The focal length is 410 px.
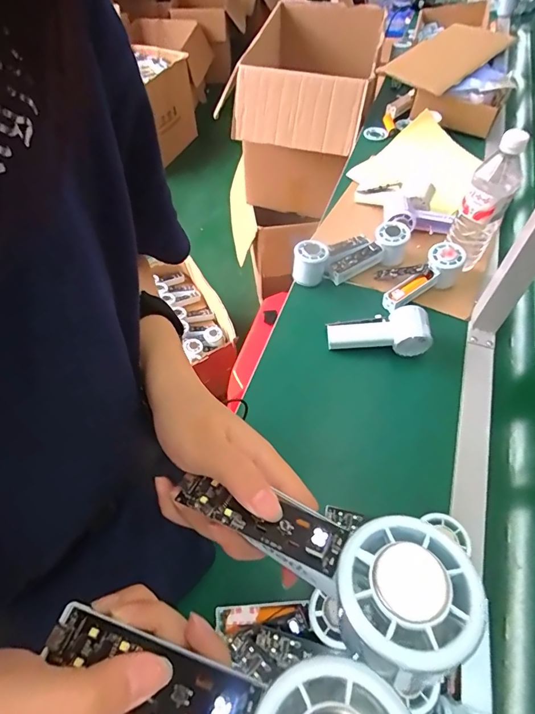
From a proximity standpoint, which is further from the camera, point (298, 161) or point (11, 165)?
point (298, 161)

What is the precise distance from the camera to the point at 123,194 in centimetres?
24.3

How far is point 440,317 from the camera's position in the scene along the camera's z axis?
659mm

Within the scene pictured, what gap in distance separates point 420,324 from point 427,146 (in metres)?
0.521

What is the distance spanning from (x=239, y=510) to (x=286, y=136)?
106.1 centimetres

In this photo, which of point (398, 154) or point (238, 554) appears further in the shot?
point (398, 154)

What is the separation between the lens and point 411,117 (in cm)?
100.1

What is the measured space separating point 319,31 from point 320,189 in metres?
0.534

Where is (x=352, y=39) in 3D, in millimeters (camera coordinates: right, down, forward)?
(249, -938, 1198)

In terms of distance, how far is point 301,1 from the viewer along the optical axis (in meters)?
1.249

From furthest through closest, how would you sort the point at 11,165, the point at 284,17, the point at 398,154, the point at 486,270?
the point at 284,17
the point at 398,154
the point at 486,270
the point at 11,165

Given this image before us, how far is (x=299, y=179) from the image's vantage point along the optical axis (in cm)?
118.4

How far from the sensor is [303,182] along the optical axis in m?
1.180

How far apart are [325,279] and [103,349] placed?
1.770ft

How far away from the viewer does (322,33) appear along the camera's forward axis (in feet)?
4.072

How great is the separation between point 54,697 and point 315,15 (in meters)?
1.637

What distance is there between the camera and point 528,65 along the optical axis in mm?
1663

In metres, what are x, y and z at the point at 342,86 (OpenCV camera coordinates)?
(0.180, -0.650, 0.976)

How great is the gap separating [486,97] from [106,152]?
0.957m

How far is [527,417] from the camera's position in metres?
1.090

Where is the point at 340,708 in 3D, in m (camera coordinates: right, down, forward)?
(0.025, 0.121, 0.140)

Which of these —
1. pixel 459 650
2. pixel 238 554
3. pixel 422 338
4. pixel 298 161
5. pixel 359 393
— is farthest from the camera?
pixel 298 161

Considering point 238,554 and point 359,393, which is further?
point 359,393
